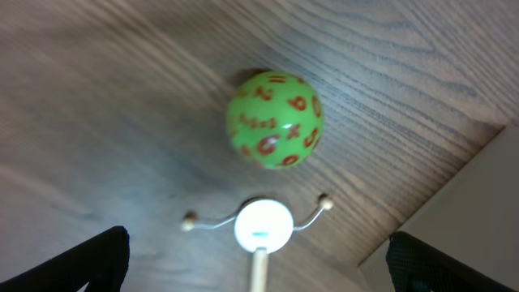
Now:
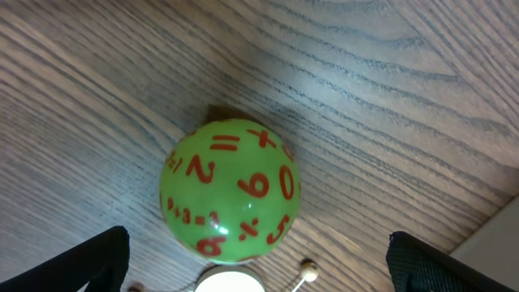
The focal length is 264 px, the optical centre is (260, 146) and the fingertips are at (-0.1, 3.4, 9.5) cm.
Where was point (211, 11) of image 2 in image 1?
[260, 2]
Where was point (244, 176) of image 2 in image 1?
[291, 97]
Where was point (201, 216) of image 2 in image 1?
[263, 121]
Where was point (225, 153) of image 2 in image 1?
[279, 84]
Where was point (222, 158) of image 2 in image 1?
[277, 86]
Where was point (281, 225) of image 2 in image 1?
[313, 134]
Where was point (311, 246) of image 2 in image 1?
[328, 184]
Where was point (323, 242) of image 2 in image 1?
[336, 180]
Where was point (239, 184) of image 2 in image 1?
[288, 101]
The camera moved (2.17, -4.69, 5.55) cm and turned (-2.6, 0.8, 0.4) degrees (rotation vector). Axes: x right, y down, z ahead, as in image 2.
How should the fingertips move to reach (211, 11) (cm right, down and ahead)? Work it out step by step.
Match in image 1: (260, 2)
Lens distortion: small
Corrected for the turn = (260, 2) rotated by (2.6, -0.8, -0.4) degrees = (255, -14)
Disparity in x = 255 - 211 = 44 px
Pixels from centre = 255 - 260 = -5 px
Depth = (focal length * move right - pixels from centre * move ahead) / disparity = (264 * 2.17 - (-5) * 5.55) / 44 = (572.88 - (-27.75)) / 44 = 600.63 / 44 = 13.7 cm
Right of the camera = (x - centre x) * depth / focal length = (211 - 260) * 13.7 / 264 = -2.5 cm
Down from the camera = (y - centre y) * depth / focal length = (11 - 146) * 13.7 / 264 = -7.0 cm
Offset = (right, down, depth) - fingertips = (-2.5, -7.0, 13.7) - (-0.1, 3.4, 9.5) = (-2.4, -10.4, 4.2) cm
Would the fingertips close on that exact spot? no
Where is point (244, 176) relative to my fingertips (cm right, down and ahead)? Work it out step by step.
Match in image 1: (291, 97)
Lens distortion: small
Corrected for the turn = (291, 97) rotated by (2.6, -0.8, -0.4) degrees = (287, 84)
Disparity in y = 84 - 176 = -92 px
Pixels from centre = 84 - 146 = -62 px
Depth = (focal length * move down - pixels from centre * move ahead) / disparity = (264 * (-4.69) - (-62) * 5.55) / (-92) = (-1238.16 - (-344.1)) / (-92) = -894.06 / (-92) = 9.7 cm
Right of the camera = (x - centre x) * depth / focal length = (244 - 260) * 9.7 / 264 = -0.6 cm
Down from the camera = (y - centre y) * depth / focal length = (176 - 146) * 9.7 / 264 = 1.1 cm
Offset = (right, down, depth) - fingertips = (-0.6, 1.1, 9.7) - (-0.1, 3.4, 9.5) = (-0.5, -2.3, 0.2) cm
Would the fingertips close on that exact spot? no
